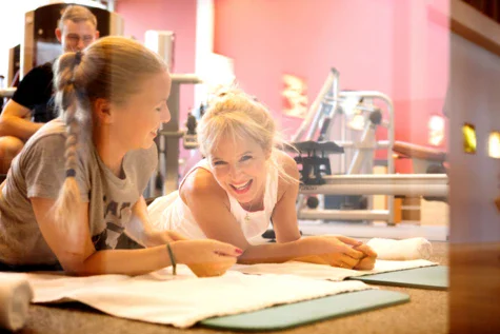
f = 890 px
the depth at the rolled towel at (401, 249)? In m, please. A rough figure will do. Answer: 3.20 meters.
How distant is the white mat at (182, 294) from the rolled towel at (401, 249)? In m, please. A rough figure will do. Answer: 1.22 meters.
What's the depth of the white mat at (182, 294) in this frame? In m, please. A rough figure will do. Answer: 2.20 meters.
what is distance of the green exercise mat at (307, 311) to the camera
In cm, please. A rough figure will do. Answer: 213 centimeters.
